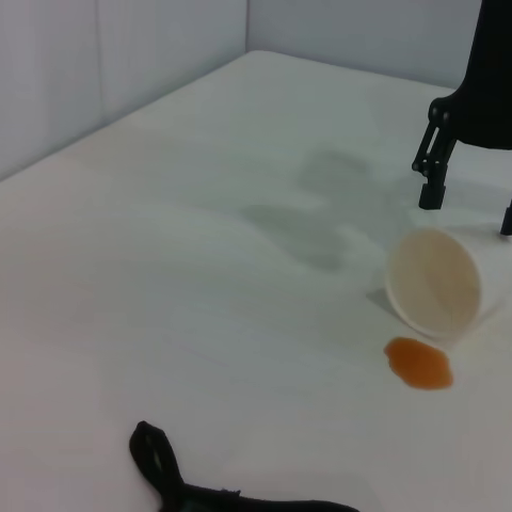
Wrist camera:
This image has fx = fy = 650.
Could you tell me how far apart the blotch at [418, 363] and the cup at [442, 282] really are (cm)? 6.0 centimeters
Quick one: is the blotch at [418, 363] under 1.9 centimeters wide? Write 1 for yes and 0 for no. 0
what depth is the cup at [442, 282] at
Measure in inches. 16.7 inches
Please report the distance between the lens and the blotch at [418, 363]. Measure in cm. 39.5 centimeters
